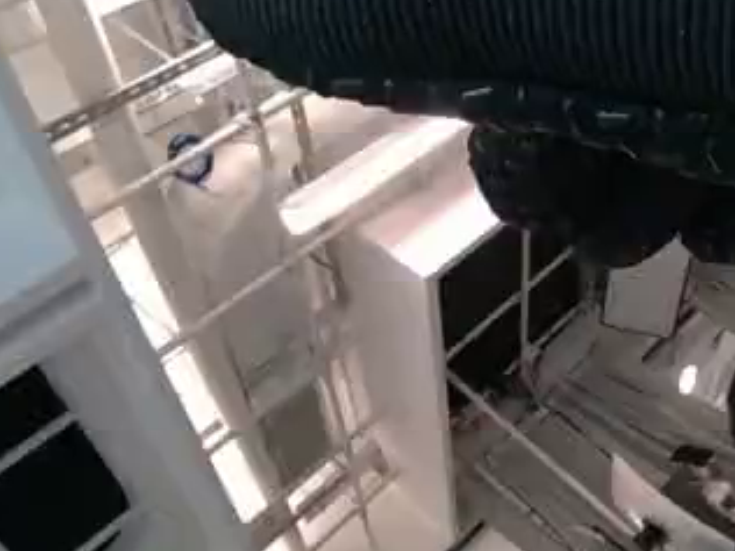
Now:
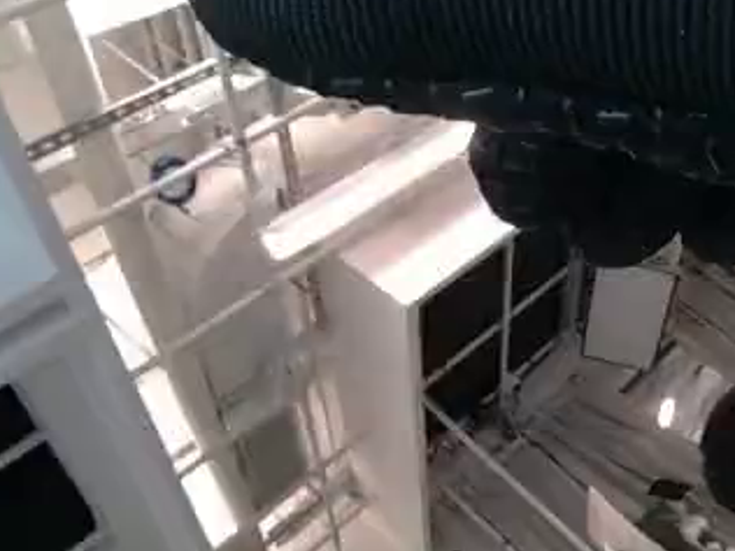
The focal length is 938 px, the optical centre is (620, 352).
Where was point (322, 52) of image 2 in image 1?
on the gripper
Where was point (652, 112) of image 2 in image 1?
on the gripper
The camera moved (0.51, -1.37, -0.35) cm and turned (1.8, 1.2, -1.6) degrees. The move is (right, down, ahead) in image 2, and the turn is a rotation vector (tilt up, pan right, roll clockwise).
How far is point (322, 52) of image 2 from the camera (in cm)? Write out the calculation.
Same point in image 1: it moves with the camera, so can't triangulate
Estimated depth: about 8.1 cm
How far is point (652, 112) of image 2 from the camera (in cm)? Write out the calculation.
Same point in image 1: it moves with the camera, so can't triangulate
Estimated depth: about 7.1 cm
